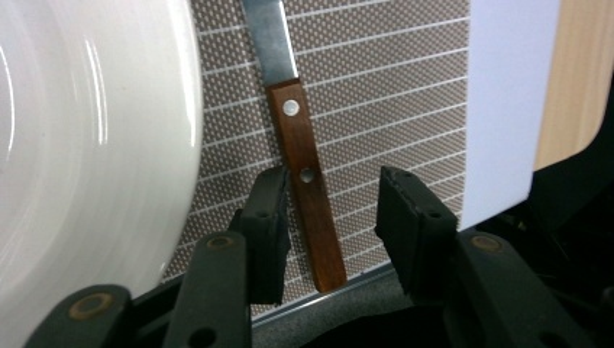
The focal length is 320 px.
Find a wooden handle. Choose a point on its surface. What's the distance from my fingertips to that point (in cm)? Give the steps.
Where the fingertips would meet: pixel (331, 191), depth ≈ 11.2 cm
Wooden handle: pixel (287, 92), depth ≈ 11.3 cm
Forward = object depth − fingertip depth = 11.3 − 11.2 = 0.1 cm
Right of the fingertips ≈ -1.6 cm
Down from the fingertips ≈ -3.6 cm
Straight-line distance = √(forward² + right² + down²) = √(0.1² + (-1.6)² + (-3.6)²) = 3.9 cm
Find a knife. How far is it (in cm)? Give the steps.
Location: (310, 202)
Edge pixels: (279, 147), (313, 138)
Span in pixels = √((313 − 279)² + (147 − 138)²) = 35 px
Real span ≈ 1.3 cm
Distance = focal length × real span / span in pixels = 320 × 1.3 / 35 = 11.9 cm
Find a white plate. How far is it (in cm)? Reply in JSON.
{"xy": [100, 126], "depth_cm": 8.1}
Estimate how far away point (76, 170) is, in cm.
8.5
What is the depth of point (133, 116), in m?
0.08
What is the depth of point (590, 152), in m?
0.60
